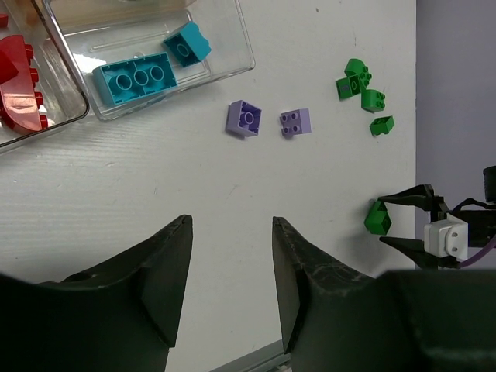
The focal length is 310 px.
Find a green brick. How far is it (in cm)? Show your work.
Pixel: (377, 221)
Opposite edges: (372, 233), (385, 208)
Apparent size = √((385 - 372)² + (233 - 208)²) = 28 px
Real size ≈ 5.2 cm
Distance from the camera = focal length · real size / apparent size = 310 · 5.2 / 28 = 57.6 cm
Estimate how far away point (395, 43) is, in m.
0.639
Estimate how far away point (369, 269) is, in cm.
57.2
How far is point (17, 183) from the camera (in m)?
0.225
